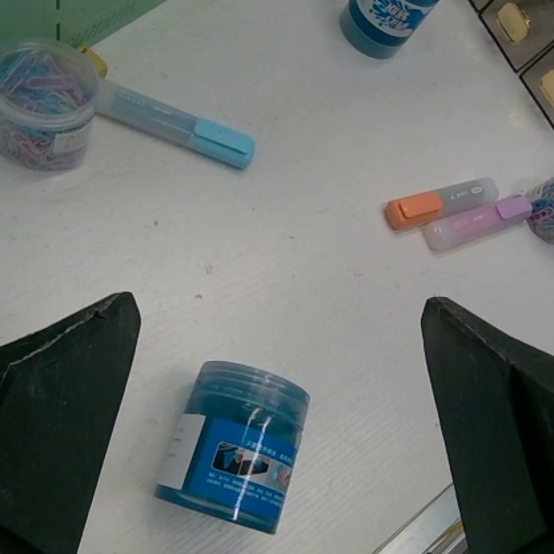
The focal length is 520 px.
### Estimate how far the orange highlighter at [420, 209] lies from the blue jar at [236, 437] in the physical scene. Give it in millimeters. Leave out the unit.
236

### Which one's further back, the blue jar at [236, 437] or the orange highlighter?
orange highlighter

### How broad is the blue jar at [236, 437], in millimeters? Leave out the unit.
60

